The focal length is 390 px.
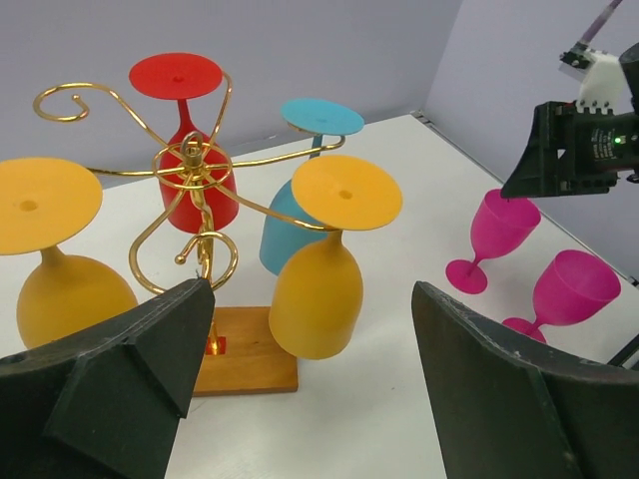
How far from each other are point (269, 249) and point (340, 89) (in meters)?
0.606

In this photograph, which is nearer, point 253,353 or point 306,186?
point 306,186

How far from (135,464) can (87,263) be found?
208 mm

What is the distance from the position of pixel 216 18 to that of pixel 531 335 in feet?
2.322

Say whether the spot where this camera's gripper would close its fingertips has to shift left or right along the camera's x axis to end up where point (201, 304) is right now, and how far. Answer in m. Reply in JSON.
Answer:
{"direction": "left", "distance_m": 0.038}

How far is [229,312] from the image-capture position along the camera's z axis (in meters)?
0.550

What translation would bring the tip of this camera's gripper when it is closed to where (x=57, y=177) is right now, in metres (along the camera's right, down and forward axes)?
(-0.150, -0.055, 0.075)

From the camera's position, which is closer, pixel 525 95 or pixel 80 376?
pixel 80 376

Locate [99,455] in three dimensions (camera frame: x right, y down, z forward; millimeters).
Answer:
(-45, 42, 77)

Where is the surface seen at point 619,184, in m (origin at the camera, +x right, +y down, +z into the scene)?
(0.577, -0.116, 0.754)

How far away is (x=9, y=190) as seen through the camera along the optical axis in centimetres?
21.3

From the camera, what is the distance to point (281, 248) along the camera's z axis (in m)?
0.392

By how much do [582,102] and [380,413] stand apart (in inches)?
16.96

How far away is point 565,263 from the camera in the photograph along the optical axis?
1.687ft

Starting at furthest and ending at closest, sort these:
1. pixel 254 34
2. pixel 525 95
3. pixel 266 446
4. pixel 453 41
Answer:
pixel 453 41 → pixel 525 95 → pixel 254 34 → pixel 266 446

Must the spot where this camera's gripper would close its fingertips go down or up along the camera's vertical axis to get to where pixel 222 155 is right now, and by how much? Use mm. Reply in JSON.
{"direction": "up", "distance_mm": 86}

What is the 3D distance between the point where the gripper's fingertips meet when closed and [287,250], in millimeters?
241

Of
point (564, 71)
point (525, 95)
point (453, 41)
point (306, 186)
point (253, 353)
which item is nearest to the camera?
point (306, 186)

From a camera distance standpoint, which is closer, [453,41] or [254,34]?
[254,34]

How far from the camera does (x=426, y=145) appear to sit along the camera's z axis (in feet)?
3.112

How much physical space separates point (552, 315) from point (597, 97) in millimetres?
272

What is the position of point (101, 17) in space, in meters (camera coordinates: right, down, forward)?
(-0.316, -0.321, 0.548)

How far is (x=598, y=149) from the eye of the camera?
389mm

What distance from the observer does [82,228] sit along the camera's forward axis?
0.210 m

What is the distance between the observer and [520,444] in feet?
0.219

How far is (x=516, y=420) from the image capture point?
0.067 metres

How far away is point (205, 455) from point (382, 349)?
0.268 metres
